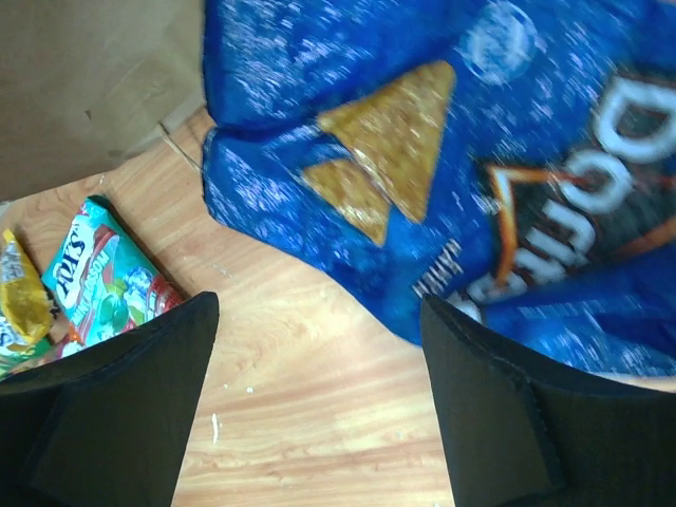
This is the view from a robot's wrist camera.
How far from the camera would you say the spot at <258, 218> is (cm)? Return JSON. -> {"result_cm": 25.2}
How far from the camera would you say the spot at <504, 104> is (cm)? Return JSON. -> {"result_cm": 18.4}
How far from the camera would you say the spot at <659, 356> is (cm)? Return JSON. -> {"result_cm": 14.7}
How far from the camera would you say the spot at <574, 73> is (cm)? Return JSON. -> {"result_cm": 17.2}
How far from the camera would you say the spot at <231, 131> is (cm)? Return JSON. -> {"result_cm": 24.1}
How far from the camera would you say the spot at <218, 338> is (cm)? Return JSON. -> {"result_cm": 33.9}
